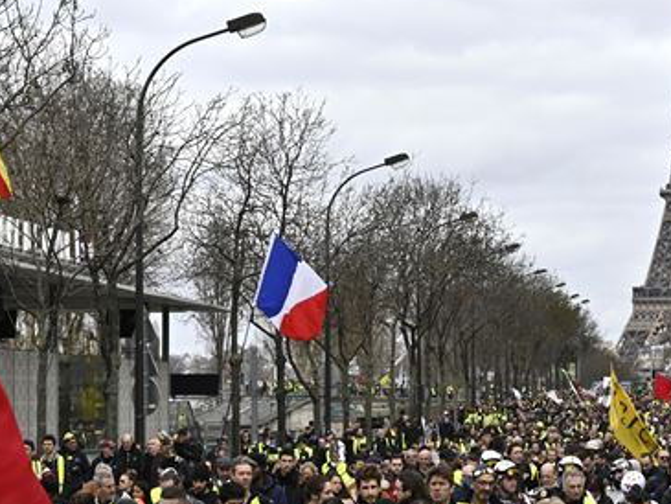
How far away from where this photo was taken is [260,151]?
44.9 meters

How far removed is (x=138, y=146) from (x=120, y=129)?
355 inches

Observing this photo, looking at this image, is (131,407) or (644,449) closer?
(644,449)

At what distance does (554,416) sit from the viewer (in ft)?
231

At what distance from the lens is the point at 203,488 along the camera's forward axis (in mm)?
18988

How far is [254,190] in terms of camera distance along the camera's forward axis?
4577cm

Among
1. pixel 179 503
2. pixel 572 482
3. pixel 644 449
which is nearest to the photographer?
pixel 179 503

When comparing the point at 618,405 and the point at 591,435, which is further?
the point at 591,435

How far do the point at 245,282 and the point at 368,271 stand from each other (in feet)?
26.8

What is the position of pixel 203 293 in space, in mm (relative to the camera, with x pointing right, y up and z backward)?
(-4176, -1303, -67489)

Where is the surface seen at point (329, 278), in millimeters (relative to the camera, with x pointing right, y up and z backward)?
(-117, -558, -44914)

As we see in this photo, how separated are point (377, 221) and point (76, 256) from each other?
16.6 metres

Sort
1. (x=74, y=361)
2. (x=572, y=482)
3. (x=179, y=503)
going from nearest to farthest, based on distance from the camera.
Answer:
(x=179, y=503) < (x=572, y=482) < (x=74, y=361)

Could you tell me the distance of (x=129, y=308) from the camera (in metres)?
51.0

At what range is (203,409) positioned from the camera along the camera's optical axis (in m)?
73.4

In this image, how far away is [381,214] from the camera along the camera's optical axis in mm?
54071

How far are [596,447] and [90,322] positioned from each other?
173 ft

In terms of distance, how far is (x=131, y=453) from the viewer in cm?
2544

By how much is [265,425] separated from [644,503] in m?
47.1

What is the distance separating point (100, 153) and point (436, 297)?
82.5 feet

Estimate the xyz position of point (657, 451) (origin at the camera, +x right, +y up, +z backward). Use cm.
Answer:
(465, -290, -3134)

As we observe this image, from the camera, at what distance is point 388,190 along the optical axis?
2337 inches
